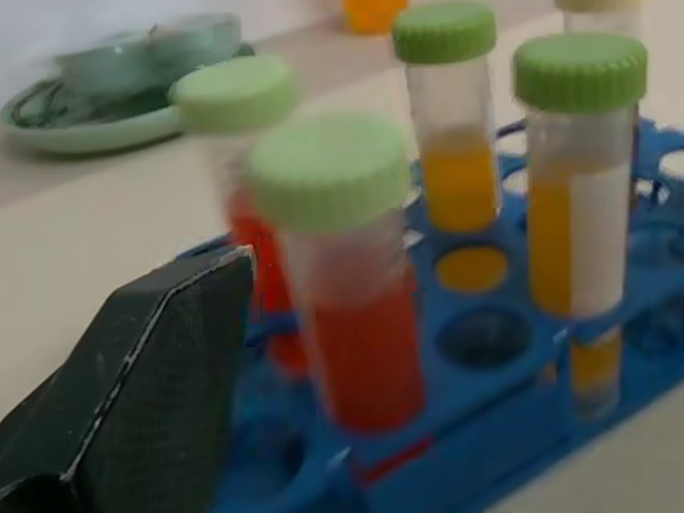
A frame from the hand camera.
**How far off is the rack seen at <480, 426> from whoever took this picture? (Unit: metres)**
around 0.184 metres

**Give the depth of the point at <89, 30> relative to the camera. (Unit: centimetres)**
around 60.3 centimetres

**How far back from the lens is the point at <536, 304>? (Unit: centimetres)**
around 20.0 centimetres

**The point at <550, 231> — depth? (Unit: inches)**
around 7.3 inches

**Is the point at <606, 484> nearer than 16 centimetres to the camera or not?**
no

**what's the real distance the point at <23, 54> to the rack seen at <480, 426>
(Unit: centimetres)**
around 54.9 centimetres

